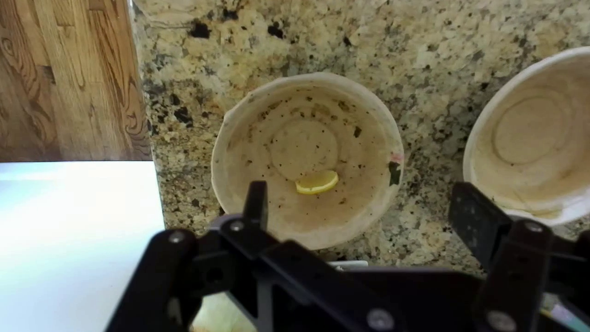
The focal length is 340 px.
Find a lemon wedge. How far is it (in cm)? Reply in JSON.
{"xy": [320, 181], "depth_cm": 41.6}
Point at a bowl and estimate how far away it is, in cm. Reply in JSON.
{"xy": [310, 125], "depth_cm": 40.0}
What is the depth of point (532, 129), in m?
0.410
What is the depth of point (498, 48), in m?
0.376
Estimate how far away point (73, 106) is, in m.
1.476
